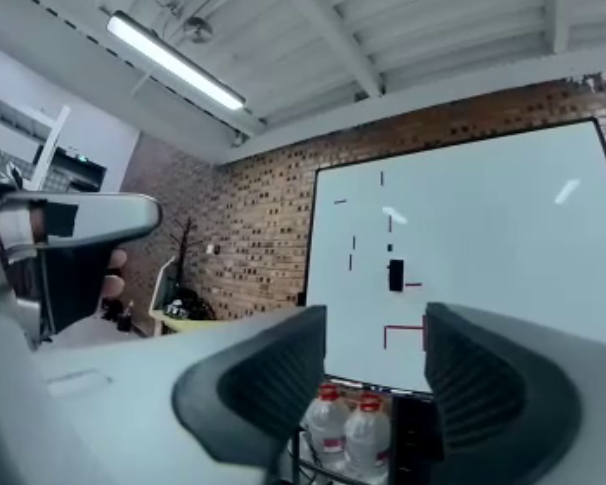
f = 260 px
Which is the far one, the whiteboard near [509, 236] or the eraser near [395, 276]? The eraser
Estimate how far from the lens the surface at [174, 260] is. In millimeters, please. 3074 millimeters
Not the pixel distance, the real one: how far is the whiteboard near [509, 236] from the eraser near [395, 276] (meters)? 0.42 meters
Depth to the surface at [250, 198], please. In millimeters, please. 2752 millimeters
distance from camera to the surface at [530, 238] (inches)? 24 inches
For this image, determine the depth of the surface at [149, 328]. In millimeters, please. 3734 millimeters
